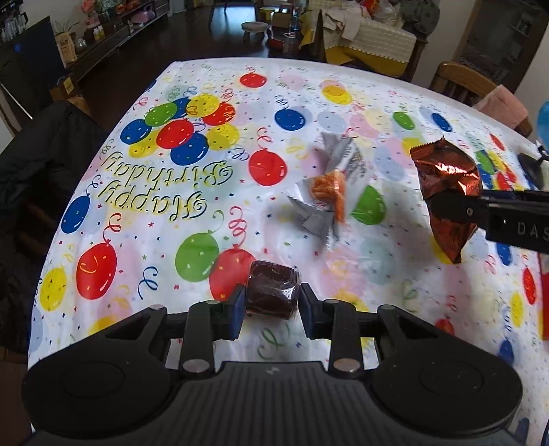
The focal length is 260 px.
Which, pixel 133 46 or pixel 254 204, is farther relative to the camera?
pixel 133 46

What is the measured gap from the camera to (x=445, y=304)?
0.193 m

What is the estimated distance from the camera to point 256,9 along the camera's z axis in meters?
2.509

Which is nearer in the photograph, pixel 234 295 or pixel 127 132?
pixel 234 295

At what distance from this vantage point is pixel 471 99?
2.048ft

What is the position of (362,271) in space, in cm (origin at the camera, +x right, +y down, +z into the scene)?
(7.7, 3.6, 20.5)

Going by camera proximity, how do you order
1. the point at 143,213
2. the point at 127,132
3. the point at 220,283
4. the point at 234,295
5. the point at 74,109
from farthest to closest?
the point at 74,109 → the point at 127,132 → the point at 143,213 → the point at 220,283 → the point at 234,295

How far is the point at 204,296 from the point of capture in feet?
0.609

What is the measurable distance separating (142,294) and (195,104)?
249mm

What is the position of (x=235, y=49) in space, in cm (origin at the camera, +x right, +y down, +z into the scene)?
(-33.7, -166.3, 194.8)

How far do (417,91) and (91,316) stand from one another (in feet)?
1.950

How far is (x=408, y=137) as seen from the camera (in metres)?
0.306

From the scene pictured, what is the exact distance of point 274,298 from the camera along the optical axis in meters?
0.143

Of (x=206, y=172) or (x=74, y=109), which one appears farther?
(x=74, y=109)

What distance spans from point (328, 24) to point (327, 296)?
1.810m

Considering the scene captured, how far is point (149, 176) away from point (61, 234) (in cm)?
11.5

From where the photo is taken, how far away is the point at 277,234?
21.7 centimetres

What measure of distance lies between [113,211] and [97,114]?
1813 mm

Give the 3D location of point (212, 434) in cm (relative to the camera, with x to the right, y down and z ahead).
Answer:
(-1.2, 4.0, 3.7)

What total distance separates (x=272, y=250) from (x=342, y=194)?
0.235ft

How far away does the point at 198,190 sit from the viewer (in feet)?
0.768

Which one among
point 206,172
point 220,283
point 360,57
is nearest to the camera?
point 220,283

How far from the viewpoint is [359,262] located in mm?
209
